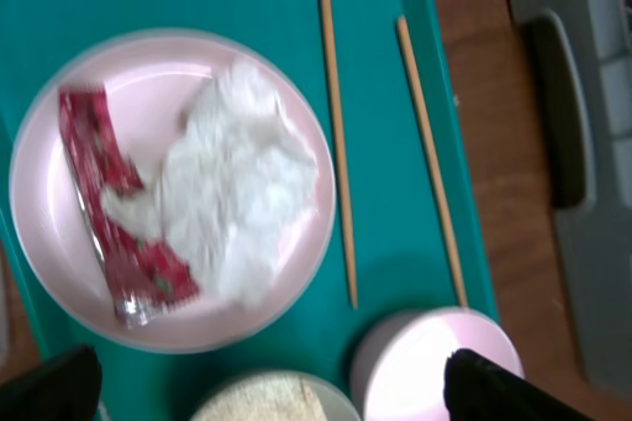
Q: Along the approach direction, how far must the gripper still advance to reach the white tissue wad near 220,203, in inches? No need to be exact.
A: Around 6 in to go.
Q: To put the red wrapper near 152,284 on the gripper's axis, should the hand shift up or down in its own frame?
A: It's down in the gripper's frame.
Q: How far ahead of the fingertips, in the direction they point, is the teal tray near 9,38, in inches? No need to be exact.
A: About 7 in along the axis.
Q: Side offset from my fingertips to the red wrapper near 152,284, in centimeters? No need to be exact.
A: Looks like 7 cm to the left.
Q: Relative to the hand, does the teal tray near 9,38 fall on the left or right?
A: I'm going with left.
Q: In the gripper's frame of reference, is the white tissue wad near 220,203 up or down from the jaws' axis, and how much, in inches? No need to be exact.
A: It's 1 in down in the gripper's frame.
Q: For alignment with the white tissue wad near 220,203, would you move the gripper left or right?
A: That's left.
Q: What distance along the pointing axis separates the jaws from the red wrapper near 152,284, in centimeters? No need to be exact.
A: Roughly 12 cm ahead of the tips.
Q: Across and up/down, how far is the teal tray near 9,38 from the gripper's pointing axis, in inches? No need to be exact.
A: It's 6 in to the left and 3 in up.
